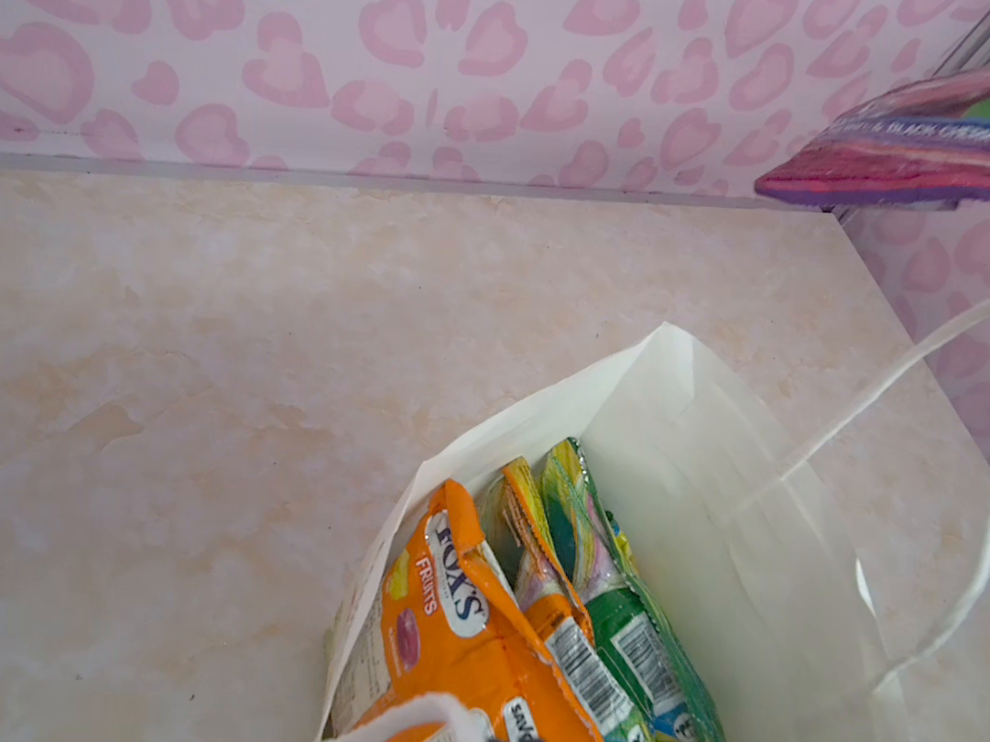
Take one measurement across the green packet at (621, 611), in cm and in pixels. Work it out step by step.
Real size: about 12.0 cm
Edge pixels: (544, 464), (689, 740)
Apparent size = sqrt((689 - 544)^2 + (740 - 464)^2) = 312 px
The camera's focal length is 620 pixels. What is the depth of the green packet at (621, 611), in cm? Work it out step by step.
Distance = focal length * real size / apparent size = 620 * 12.0 / 312 = 23.8 cm
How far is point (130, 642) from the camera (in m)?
0.356
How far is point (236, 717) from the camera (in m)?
0.355
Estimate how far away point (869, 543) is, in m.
0.572
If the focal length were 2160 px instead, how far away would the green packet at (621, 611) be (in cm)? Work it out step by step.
Distance = focal length * real size / apparent size = 2160 * 12.0 / 312 = 83.1 cm
